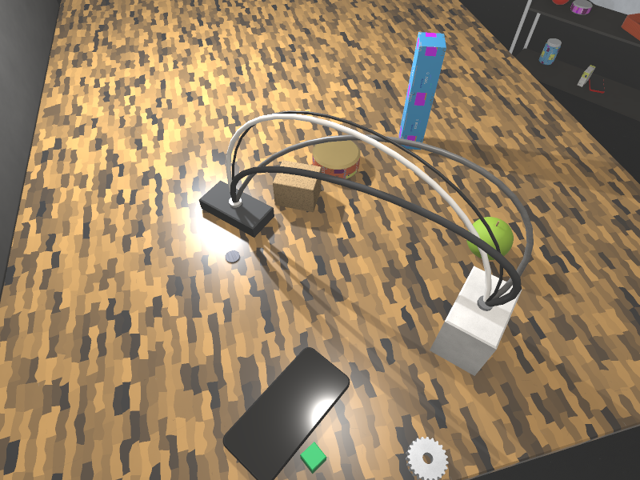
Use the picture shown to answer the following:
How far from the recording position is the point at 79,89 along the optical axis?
0.929m

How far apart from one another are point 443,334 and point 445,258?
0.559 ft

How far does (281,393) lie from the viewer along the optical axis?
0.535 metres

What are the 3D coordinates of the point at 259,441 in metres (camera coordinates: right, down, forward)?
(-0.070, 0.232, 0.502)

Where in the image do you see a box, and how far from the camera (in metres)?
[297,188], 0.687 metres

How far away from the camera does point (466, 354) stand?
53.4cm

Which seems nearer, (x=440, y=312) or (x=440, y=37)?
(x=440, y=312)

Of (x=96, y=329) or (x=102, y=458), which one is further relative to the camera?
(x=96, y=329)

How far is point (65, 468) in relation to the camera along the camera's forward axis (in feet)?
1.609

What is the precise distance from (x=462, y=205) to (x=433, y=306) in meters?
0.211

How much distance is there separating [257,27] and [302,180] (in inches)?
23.98

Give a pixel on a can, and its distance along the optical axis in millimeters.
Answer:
[337, 158], 753 millimeters

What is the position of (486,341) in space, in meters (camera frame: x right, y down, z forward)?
(0.189, 0.115, 0.494)

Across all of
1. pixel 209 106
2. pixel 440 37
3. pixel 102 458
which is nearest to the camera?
pixel 102 458

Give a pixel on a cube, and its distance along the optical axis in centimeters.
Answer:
(313, 458), 48.0 centimeters

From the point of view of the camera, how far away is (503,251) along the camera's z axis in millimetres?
632

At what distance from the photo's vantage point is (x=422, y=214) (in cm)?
47.6

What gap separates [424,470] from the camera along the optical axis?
0.481 meters

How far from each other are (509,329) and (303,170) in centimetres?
35.6

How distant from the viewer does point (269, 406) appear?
0.526 metres

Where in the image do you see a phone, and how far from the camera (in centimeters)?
(286, 414), 52.0 centimeters
